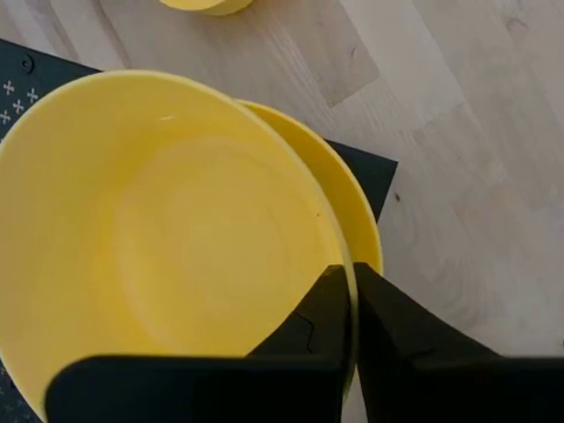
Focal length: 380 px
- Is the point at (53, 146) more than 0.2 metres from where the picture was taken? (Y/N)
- N
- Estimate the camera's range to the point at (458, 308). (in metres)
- 0.298 metres
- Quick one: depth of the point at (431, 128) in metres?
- 0.291 metres
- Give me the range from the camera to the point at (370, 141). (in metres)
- 0.308 metres
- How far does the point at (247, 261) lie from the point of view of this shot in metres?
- 0.145 metres
